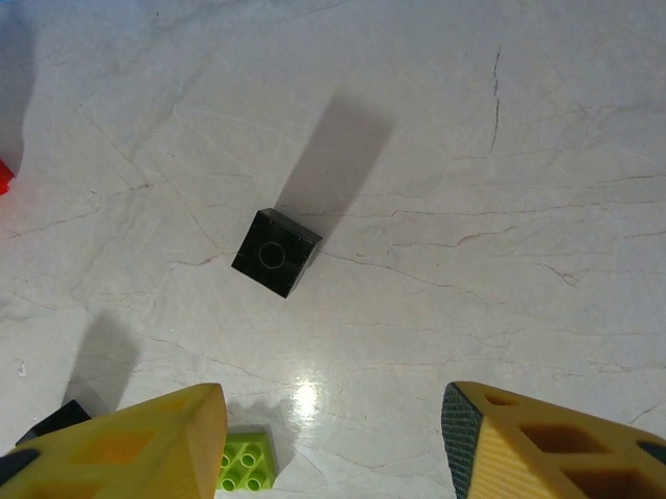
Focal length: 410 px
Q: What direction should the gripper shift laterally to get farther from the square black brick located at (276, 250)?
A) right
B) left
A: A
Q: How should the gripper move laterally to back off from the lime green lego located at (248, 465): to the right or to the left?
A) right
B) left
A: A
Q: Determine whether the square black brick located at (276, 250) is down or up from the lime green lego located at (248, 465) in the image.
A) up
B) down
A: A
